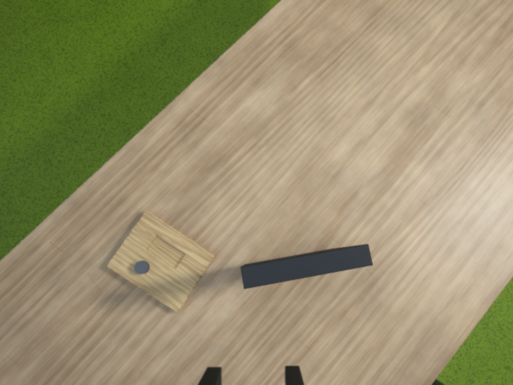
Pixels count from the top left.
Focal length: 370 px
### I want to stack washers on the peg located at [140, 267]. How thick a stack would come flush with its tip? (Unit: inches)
About 0.4 inches

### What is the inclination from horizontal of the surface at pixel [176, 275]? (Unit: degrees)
About 0 deg

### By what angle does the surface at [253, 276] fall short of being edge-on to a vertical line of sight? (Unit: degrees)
About 90 deg

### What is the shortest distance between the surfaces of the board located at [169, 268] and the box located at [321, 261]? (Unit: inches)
About 1.6 inches

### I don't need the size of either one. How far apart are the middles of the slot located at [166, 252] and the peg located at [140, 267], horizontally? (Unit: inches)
About 1.3 inches

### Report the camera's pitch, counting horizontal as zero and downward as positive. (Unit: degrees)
About 80 deg

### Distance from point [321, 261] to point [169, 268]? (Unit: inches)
About 8.9 inches

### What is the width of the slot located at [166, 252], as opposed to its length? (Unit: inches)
About 0.9 inches

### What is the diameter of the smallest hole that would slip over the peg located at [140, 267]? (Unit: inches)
About 0.6 inches

